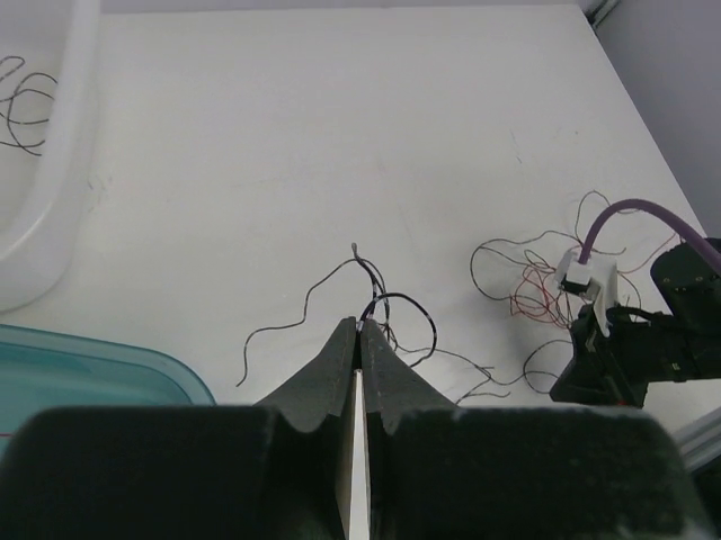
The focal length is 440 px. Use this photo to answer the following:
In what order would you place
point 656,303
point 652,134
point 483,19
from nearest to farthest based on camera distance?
1. point 656,303
2. point 483,19
3. point 652,134

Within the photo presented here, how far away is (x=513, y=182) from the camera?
2.026 ft

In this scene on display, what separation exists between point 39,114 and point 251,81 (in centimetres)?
23.4

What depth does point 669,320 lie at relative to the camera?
1.182ft

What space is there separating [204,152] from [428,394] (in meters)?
0.494

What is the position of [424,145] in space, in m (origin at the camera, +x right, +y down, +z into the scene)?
(0.104, -0.178, 0.599)

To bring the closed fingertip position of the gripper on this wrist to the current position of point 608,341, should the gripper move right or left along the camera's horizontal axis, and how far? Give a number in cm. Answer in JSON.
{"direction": "right", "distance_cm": 24.4}

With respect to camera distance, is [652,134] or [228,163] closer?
[228,163]

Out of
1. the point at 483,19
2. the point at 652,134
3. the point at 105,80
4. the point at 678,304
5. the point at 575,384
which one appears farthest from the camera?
the point at 652,134

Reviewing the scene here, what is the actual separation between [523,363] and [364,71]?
0.444m

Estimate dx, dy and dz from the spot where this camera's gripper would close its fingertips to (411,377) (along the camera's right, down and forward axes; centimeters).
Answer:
(1.5, 0.4, -5.6)

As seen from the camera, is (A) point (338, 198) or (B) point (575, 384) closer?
(B) point (575, 384)

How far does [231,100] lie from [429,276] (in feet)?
1.062

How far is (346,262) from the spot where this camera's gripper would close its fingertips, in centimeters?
36.4

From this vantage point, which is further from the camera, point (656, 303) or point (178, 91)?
point (656, 303)

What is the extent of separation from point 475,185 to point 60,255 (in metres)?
0.489

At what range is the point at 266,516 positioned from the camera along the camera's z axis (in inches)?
1.32

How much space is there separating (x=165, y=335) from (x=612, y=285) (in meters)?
0.425

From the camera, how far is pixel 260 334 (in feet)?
1.513

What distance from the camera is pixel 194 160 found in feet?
1.661

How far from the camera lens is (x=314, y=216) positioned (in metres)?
0.521

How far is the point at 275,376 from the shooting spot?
451mm

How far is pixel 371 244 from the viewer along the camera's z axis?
1.733 ft

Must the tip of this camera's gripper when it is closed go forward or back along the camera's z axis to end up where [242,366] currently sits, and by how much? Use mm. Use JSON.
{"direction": "forward", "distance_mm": 297}

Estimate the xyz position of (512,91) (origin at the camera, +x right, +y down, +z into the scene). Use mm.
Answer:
(258, -289, 680)

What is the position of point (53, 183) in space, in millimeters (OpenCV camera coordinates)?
(-209, -66, 318)

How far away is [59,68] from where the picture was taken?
0.489 m
